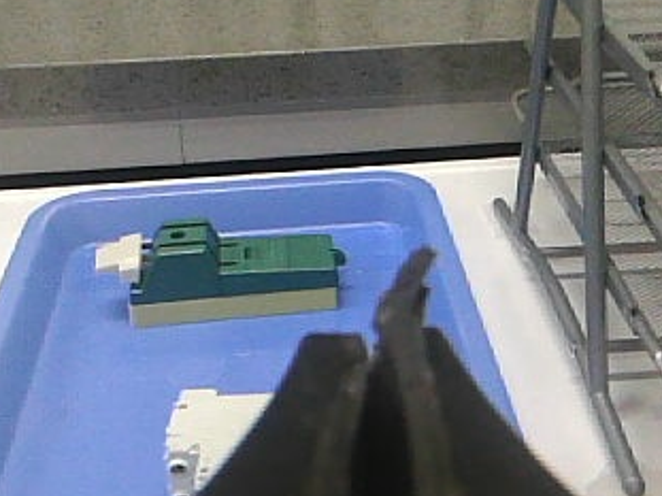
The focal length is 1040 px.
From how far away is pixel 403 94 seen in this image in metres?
0.762

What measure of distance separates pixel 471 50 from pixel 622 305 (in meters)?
0.306

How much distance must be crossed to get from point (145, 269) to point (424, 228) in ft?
0.574

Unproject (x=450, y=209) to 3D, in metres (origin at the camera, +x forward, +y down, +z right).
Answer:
(0.723, -0.027, 0.083)

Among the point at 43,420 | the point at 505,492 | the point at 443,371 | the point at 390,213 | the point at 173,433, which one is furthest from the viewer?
the point at 390,213

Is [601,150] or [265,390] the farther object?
[265,390]

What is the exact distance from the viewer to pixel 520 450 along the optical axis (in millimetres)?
89

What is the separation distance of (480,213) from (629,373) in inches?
7.61

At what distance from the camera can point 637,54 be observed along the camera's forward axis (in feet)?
1.420

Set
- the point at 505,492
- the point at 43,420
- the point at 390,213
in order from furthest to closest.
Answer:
the point at 390,213 > the point at 43,420 > the point at 505,492

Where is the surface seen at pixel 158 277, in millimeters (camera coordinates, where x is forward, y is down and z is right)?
(596, 16, -97)

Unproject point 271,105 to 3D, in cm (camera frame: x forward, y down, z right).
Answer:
(75.9, -10.4, -4.4)

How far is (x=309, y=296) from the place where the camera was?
61.1cm

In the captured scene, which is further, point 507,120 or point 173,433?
point 507,120

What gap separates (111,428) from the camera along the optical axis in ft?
1.752

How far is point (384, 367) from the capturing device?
0.111 meters

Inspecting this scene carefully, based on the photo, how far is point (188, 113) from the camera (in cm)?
75.9

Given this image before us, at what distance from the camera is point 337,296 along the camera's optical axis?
61.5 centimetres

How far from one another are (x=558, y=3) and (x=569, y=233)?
0.166 metres

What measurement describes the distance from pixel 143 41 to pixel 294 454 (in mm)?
707

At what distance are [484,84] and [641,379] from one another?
0.285m

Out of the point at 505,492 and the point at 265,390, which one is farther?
the point at 265,390

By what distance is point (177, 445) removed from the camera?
46.5 cm
